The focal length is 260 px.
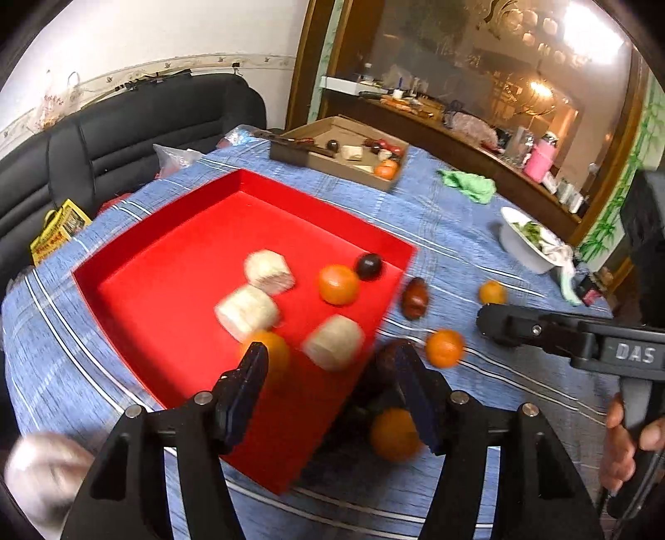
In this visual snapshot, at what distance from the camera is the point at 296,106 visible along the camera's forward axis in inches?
46.59

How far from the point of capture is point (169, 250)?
0.215 metres

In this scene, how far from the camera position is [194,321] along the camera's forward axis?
17.5cm

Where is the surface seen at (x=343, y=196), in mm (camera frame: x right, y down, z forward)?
(17, -118, 349)

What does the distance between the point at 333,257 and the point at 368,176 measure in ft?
0.530

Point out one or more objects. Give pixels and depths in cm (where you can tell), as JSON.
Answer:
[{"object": "red tray", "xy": [166, 249], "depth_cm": 21.5}, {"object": "orange", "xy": [272, 353]}, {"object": "green cloth", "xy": [468, 185], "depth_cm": 49.3}, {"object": "black sofa", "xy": [104, 137]}, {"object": "dark round fruit", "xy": [369, 266], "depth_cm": 23.1}]

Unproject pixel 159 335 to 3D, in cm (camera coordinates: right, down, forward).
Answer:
(-13.0, 4.2, 15.9)

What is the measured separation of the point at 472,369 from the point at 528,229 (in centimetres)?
31.4

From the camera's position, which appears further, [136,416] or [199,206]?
[199,206]

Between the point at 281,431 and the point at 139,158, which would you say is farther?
the point at 139,158

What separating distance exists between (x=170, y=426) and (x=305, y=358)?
12.2 centimetres

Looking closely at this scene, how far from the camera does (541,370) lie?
20.8 cm

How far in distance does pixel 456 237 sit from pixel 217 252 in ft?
1.035

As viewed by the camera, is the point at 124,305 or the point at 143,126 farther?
the point at 143,126

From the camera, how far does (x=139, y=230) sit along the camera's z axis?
19.3 cm

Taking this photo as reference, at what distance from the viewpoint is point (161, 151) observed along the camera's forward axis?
2.118ft

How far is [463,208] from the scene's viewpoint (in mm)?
439

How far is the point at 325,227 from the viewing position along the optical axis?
28.2cm
